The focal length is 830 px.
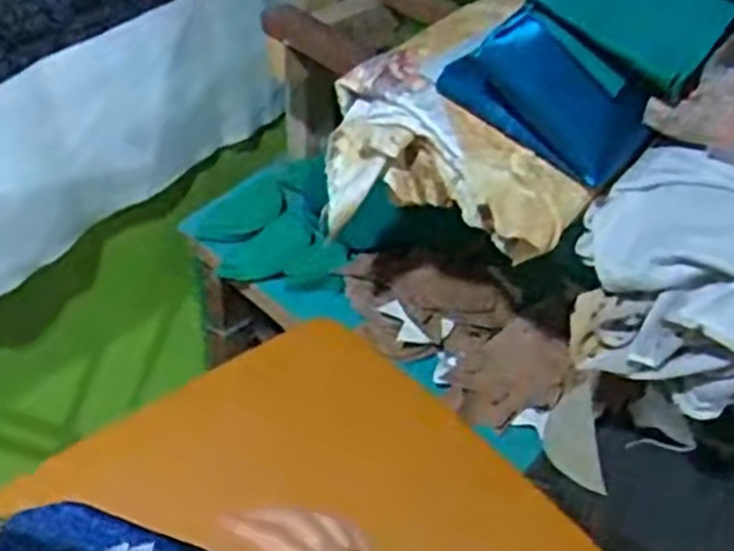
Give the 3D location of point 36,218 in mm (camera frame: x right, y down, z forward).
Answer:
(-370, -64, 932)

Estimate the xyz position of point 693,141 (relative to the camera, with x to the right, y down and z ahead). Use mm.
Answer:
(242, -99, 618)

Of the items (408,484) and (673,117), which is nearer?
(673,117)

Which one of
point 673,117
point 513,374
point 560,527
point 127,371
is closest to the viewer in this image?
point 673,117

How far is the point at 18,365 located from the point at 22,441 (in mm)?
129

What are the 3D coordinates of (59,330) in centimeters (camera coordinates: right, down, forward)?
(-40.1, 7.1, 108.1)

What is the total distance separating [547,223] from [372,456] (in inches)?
10.19

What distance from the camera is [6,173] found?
87.5cm

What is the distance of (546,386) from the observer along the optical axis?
2.869ft

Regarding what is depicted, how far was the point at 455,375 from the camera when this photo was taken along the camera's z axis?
89.4cm

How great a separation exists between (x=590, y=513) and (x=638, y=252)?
0.992 feet

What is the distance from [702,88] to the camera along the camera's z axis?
60.2cm

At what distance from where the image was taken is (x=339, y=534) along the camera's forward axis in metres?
0.50

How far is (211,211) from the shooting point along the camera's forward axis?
1.02 metres

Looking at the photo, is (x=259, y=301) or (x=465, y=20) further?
(x=259, y=301)

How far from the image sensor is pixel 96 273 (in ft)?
3.51

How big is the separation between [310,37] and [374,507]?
1.598ft

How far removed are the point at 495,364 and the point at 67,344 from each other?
1.876 ft

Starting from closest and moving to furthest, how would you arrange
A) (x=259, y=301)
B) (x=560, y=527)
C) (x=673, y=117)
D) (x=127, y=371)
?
1. (x=673, y=117)
2. (x=560, y=527)
3. (x=259, y=301)
4. (x=127, y=371)

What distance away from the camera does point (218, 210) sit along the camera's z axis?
3.352 ft

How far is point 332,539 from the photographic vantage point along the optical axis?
48.8 centimetres

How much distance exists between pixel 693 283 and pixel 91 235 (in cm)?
73.4

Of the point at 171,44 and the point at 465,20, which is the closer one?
the point at 465,20
